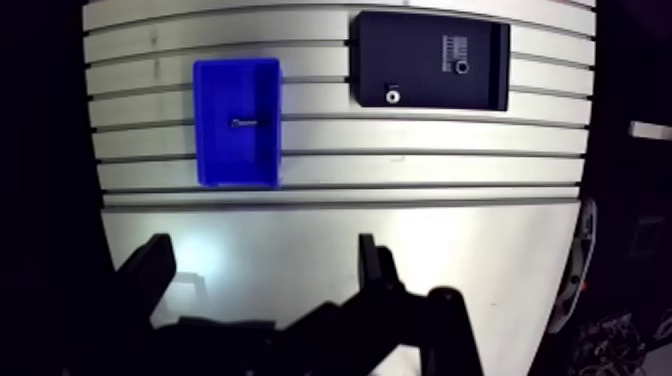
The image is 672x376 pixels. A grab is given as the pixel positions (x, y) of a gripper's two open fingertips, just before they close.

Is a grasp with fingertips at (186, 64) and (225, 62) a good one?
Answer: No

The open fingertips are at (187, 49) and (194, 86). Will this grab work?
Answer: No

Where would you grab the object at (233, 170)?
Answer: [[186, 125], [224, 125]]

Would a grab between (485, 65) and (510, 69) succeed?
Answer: Yes

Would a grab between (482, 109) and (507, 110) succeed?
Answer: No

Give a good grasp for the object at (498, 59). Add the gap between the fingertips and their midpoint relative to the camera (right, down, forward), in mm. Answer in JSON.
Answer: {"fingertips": [[482, 55], [513, 78]], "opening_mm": 58, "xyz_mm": [233, -184, 478]}

